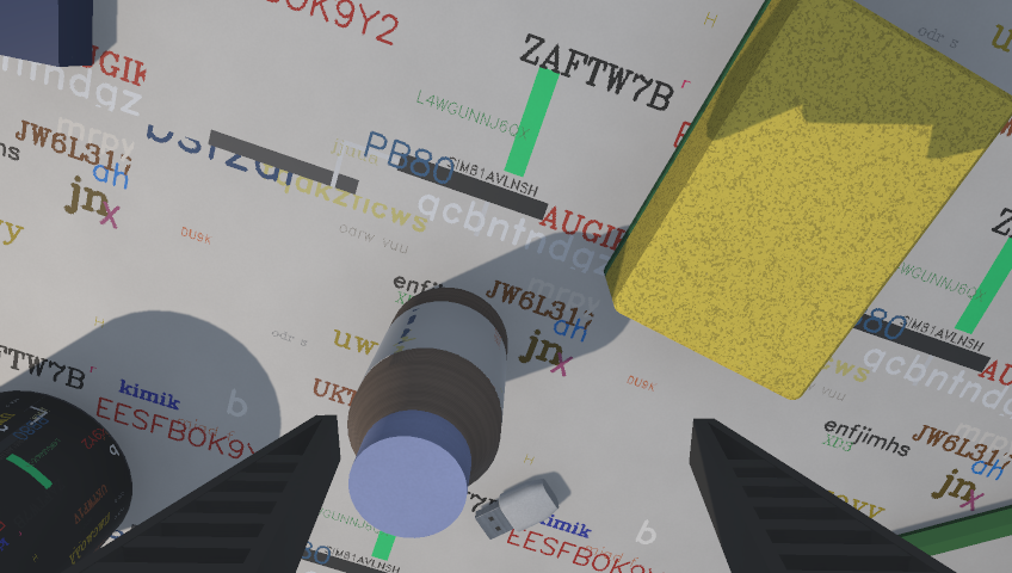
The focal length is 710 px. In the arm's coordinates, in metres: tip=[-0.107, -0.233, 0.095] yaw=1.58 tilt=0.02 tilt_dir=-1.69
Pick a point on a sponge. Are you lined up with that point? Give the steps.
Sponge: at (801, 189)
Where the gripper would land: (523, 237)
Offset right in the image ~ 0.080 m
Offset up in the image ~ 0.024 m
Image right, in the arm's axes = (cos(yaw), sin(yaw)) = (cos(1.58), sin(1.58)) = (-0.009, 1.000)
Image up, in the arm's axes = (-sin(yaw), cos(yaw)) = (-1.000, -0.009)
Move = offset right * image right + offset up * image up = 0.080 * (-0.009, 1.000) + 0.024 * (-1.000, -0.009) = (-0.025, 0.080) m
Goal = tip + move = (-0.107, -0.233) + (-0.025, 0.080) = (-0.132, -0.153) m
Distance to move = sqrt((-0.025)**2 + 0.080**2) = 0.084 m
Lined up (within 0.02 m)? 0.084 >= 0.02, so no
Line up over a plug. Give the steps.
Plug: at (518, 509)
Where the gripper would land: (523, 237)
Offset right in the image ~ -0.001 m
Offset up in the image ~ -0.106 m
Image right, in the arm's axes = (cos(yaw), sin(yaw)) = (cos(1.58), sin(1.58)) = (-0.009, 1.000)
Image up, in the arm's axes = (-sin(yaw), cos(yaw)) = (-1.000, -0.009)
Move = offset right * image right + offset up * image up = -0.001 * (-0.009, 1.000) + (-0.106) * (-1.000, -0.009) = (0.106, 0.000) m
Goal = tip + move = (-0.107, -0.233) + (0.106, 0.000) = (-0.001, -0.233) m
Distance to move = sqrt(0.106**2 + 0.000**2) = 0.106 m
Lined up already (within 0.02 m)? 0.106 >= 0.02, so no
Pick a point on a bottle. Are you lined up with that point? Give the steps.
Bottle: at (427, 413)
Where the gripper would land: (523, 237)
Offset right in the image ~ -0.023 m
Offset up in the image ~ -0.027 m
Image right, in the arm's axes = (cos(yaw), sin(yaw)) = (cos(1.58), sin(1.58)) = (-0.009, 1.000)
Image up, in the arm's axes = (-sin(yaw), cos(yaw)) = (-1.000, -0.009)
Move = offset right * image right + offset up * image up = -0.023 * (-0.009, 1.000) + (-0.027) * (-1.000, -0.009) = (0.027, -0.023) m
Goal = tip + move = (-0.107, -0.233) + (0.027, -0.023) = (-0.080, -0.256) m
Distance to move = sqrt(0.027**2 + (-0.023)**2) = 0.035 m
Lined up (within 0.02 m)? 0.035 >= 0.02, so no
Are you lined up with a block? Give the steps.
Block: at (48, 31)
Where the gripper would land: (523, 237)
Offset right in the image ~ -0.144 m
Offset up in the image ~ 0.068 m
Image right, in the arm's axes = (cos(yaw), sin(yaw)) = (cos(1.58), sin(1.58)) = (-0.009, 1.000)
Image up, in the arm's axes = (-sin(yaw), cos(yaw)) = (-1.000, -0.009)
Move = offset right * image right + offset up * image up = -0.144 * (-0.009, 1.000) + 0.068 * (-1.000, -0.009) = (-0.067, -0.145) m
Goal = tip + move = (-0.107, -0.233) + (-0.067, -0.145) = (-0.174, -0.378) m
Distance to move = sqrt((-0.067)**2 + (-0.145)**2) = 0.160 m
Lined up (within 0.02 m)? 0.160 >= 0.02, so no
